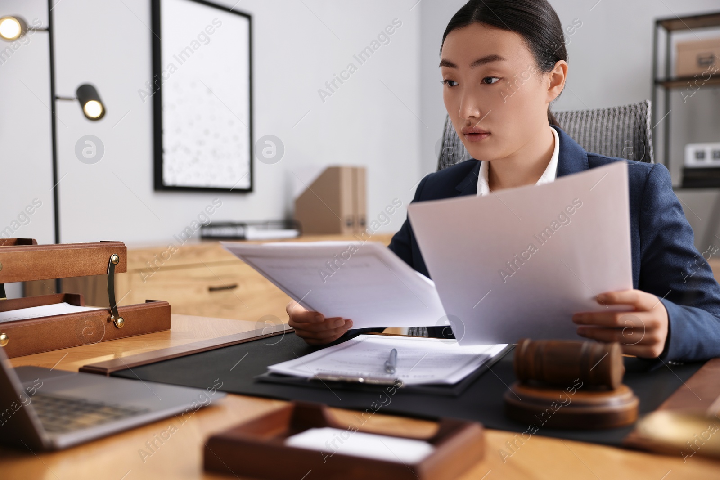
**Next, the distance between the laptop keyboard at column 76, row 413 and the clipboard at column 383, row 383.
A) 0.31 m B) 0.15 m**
A

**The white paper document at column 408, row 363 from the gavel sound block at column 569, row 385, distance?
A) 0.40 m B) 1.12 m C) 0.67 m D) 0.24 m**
D

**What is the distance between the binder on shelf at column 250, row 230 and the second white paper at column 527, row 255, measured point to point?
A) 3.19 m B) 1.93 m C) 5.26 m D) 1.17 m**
B

